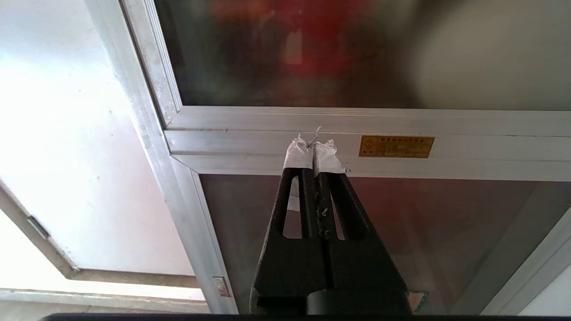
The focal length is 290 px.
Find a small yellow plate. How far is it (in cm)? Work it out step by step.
Position in the image: (396, 147)
Opposite edges: (360, 146), (432, 147)
Apparent size = sqrt((432 - 360)^2 + (147 - 146)^2) = 72 px
Physical size ≈ 9.2 cm
Distance = focal length * physical size / apparent size = 290 * 9.2 / 72 = 37.1 cm
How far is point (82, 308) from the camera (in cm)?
118.1
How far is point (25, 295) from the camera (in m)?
1.163
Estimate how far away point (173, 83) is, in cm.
35.2
